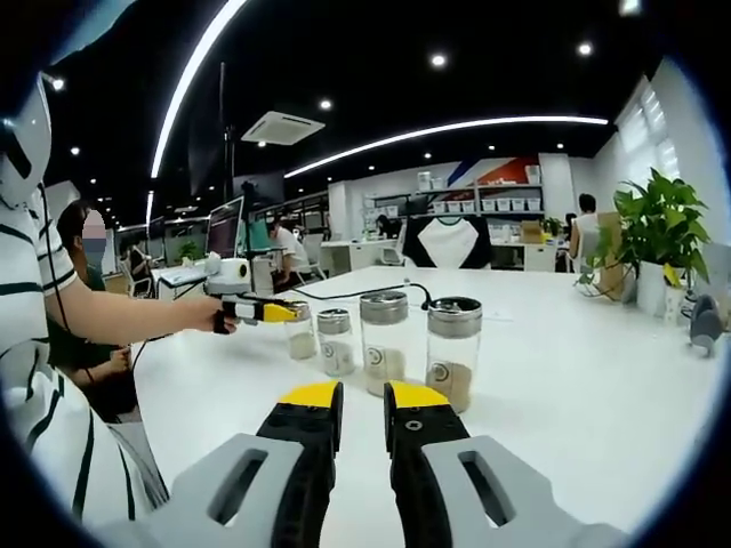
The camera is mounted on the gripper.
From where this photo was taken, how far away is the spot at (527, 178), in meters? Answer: Around 3.790m
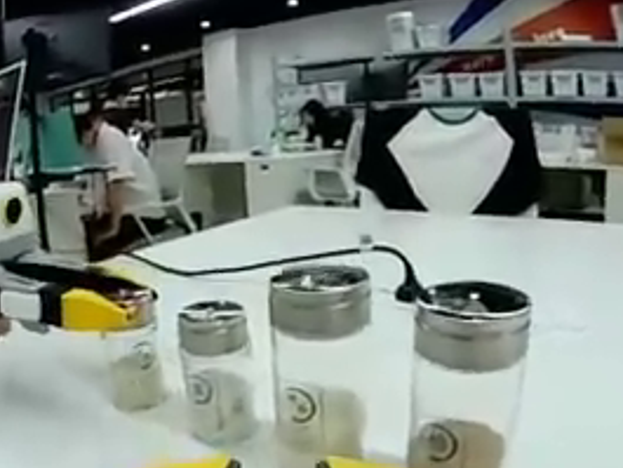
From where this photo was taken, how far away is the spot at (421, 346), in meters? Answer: Around 0.209m
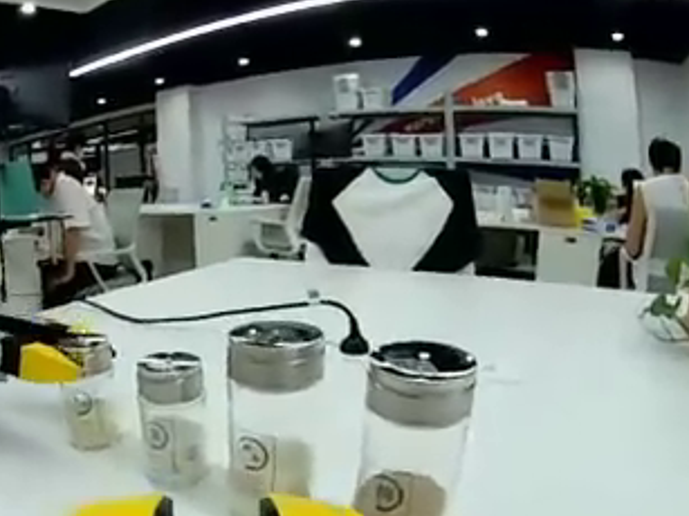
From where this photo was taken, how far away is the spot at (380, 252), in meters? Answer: Around 1.239m
